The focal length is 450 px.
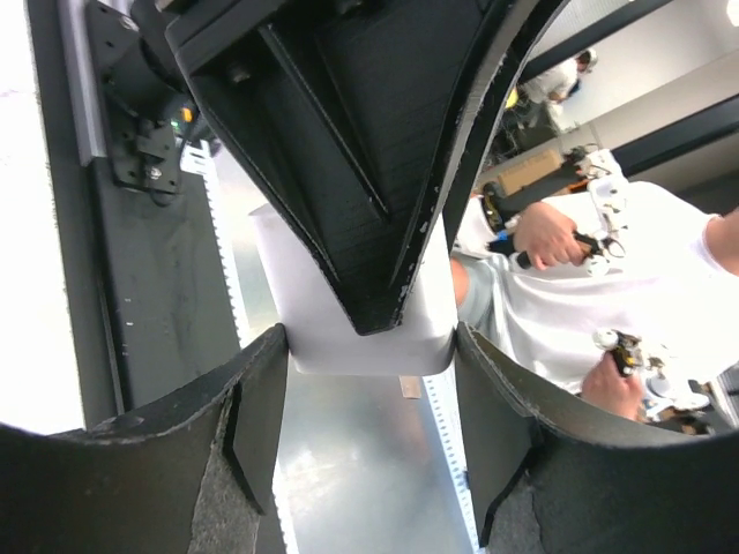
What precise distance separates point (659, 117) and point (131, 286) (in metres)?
4.400

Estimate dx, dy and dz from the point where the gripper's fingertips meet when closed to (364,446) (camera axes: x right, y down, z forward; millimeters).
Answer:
(-13, 187, 405)

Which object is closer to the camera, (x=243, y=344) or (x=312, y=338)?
(x=312, y=338)

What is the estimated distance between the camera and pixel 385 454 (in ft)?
1.909

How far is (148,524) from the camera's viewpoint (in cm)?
6.0

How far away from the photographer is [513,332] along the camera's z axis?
1.137 m

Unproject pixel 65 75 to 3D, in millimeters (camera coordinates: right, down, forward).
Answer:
(-278, -182, 400)

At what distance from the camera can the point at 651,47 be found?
3911mm

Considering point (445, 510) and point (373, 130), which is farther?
point (445, 510)

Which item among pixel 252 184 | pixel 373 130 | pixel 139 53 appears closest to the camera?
pixel 373 130

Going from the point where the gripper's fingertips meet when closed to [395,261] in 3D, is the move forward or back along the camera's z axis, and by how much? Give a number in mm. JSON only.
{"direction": "back", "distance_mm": 37}

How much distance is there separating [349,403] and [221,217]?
0.266 metres

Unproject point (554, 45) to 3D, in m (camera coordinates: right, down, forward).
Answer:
(1.598, -2.087, 4.016)

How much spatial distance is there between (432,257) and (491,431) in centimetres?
4.7

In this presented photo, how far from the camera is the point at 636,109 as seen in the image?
383.7cm

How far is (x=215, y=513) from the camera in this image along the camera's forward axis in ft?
0.256

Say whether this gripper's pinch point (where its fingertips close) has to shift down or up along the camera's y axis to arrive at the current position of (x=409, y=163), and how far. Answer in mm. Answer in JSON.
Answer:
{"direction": "up", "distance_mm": 44}

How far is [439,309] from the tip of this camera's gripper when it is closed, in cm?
3.2

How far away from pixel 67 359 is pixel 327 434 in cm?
27.5

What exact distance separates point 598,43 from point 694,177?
61.96 inches

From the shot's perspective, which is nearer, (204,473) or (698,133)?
(204,473)

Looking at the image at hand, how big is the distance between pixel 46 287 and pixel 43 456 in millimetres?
351

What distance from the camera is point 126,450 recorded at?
51 mm

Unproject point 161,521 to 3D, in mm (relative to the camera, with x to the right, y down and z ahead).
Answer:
(-30, 34, 62)

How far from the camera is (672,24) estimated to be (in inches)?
151.83

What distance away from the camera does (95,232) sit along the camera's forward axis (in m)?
0.373

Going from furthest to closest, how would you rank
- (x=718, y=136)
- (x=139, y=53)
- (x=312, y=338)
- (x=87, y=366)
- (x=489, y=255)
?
(x=718, y=136) > (x=489, y=255) > (x=139, y=53) > (x=87, y=366) > (x=312, y=338)
